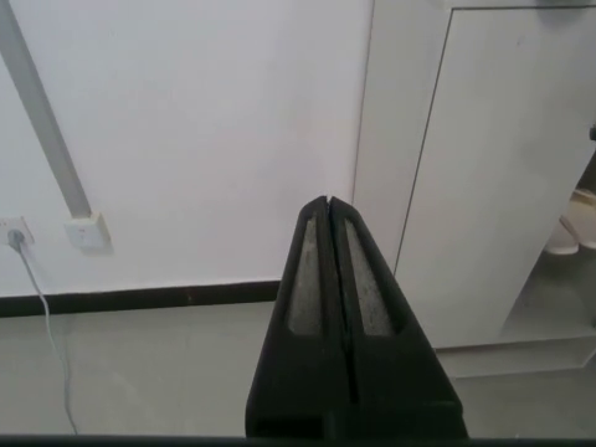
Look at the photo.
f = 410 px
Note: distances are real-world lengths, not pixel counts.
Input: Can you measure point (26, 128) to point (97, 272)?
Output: approx. 0.303 metres
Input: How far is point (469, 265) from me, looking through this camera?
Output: approx. 0.583 metres
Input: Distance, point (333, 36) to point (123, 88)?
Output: approx. 0.320 metres
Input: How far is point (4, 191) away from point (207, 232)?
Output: approx. 0.344 metres
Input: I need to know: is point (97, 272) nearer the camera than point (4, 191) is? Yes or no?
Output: no
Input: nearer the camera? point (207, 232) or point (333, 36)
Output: point (333, 36)
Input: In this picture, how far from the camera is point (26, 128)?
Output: approx. 0.616 metres
